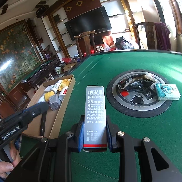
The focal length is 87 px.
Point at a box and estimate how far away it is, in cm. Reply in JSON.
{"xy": [62, 112], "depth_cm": 25.6}
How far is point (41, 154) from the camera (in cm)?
4.4
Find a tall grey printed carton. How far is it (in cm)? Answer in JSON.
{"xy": [95, 106], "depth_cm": 11.3}
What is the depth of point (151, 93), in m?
0.216
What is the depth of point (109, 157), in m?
0.138
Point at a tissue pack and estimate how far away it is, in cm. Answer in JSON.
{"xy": [167, 91], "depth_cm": 17.5}
